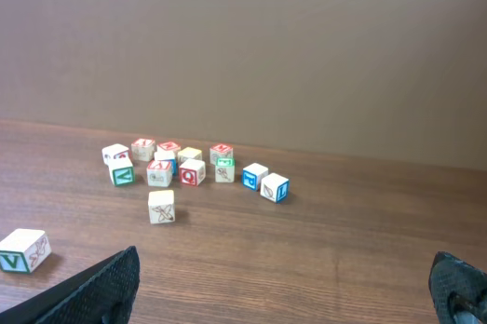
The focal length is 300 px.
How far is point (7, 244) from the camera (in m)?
0.29
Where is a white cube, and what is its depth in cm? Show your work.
Pixel: (23, 249)
Edges: (21, 229), (21, 272)
Apparent size = 272 - 229 = 43 px
Physical size ≈ 4.2 cm
Distance from the camera = focal length · physical size / apparent size = 300 · 4.2 / 43 = 29.3 cm
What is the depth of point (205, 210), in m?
0.42
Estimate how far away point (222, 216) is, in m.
0.41
